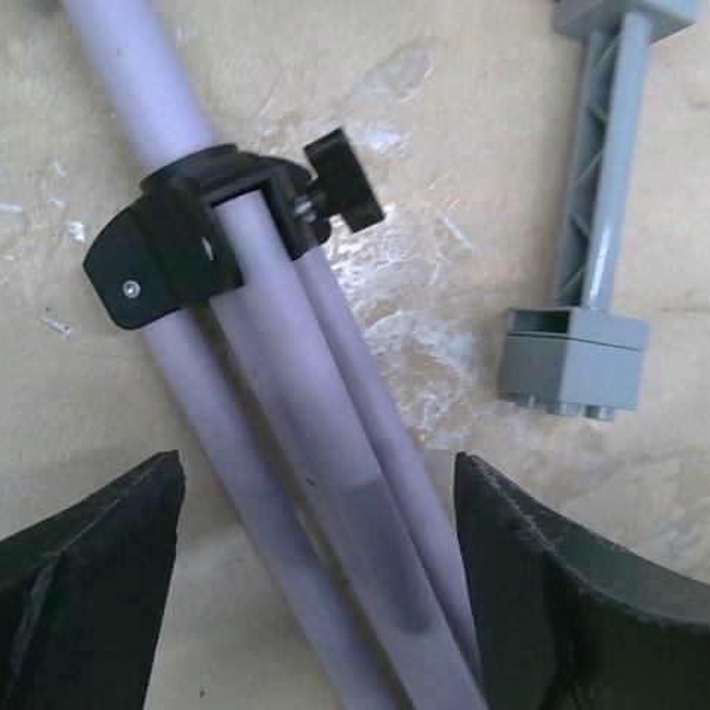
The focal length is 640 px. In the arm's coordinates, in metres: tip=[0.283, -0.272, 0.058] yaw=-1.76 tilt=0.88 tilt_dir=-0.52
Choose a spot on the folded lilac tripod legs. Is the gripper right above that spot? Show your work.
Folded lilac tripod legs: at (301, 429)
Going straight down, the gripper lands at: (317, 464)
Error right in the picture ≈ -0.005 m
Error up in the picture ≈ 0.009 m
Picture right, in the arm's axes = (cos(yaw), sin(yaw)) = (cos(-1.76), sin(-1.76)) = (-0.188, -0.982)
Picture up, in the arm's axes = (-sin(yaw), cos(yaw)) = (0.982, -0.188)
Move = error right × picture right + error up × picture up = -0.005 × (-0.188, -0.982) + 0.009 × (0.982, -0.188) = (0.010, 0.003) m
New position = tip + move = (0.283, -0.272) + (0.010, 0.003) = (0.293, -0.269) m
Length of the move = √(0.010² + 0.003²) = 0.010 m
Lined up (within 0.02 m)? 0.010 < 0.02, so yes
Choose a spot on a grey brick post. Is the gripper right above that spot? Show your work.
Grey brick post: at (586, 280)
Going straight down, the gripper lands at: (317, 464)
Error right in the picture ≈ 0.097 m
Error up in the picture ≈ 0.049 m
Picture right, in the arm's axes = (cos(yaw), sin(yaw)) = (cos(-1.76), sin(-1.76)) = (-0.188, -0.982)
Picture up, in the arm's axes = (-sin(yaw), cos(yaw)) = (0.982, -0.188)
Move = error right × picture right + error up × picture up = 0.097 × (-0.188, -0.982) + 0.049 × (0.982, -0.188) = (0.030, -0.104) m
New position = tip + move = (0.283, -0.272) + (0.030, -0.104) = (0.313, -0.376) m
Length of the move = √(0.030² + (-0.104)²) = 0.108 m
Lined up (within 0.02 m)? 0.108 ≥ 0.02, so no
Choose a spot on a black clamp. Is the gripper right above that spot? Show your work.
Black clamp: at (181, 246)
Going straight down, the gripper lands at: (317, 464)
Error right in the picture ≈ -0.031 m
Error up in the picture ≈ 0.049 m
Picture right, in the arm's axes = (cos(yaw), sin(yaw)) = (cos(-1.76), sin(-1.76)) = (-0.188, -0.982)
Picture up, in the arm's axes = (-sin(yaw), cos(yaw)) = (0.982, -0.188)
Move = error right × picture right + error up × picture up = -0.031 × (-0.188, -0.982) + 0.049 × (0.982, -0.188) = (0.054, 0.021) m
New position = tip + move = (0.283, -0.272) + (0.054, 0.021) = (0.337, -0.251) m
Length of the move = √(0.054² + 0.021²) = 0.058 m
Lined up (within 0.02 m)? 0.058 ≥ 0.02, so no
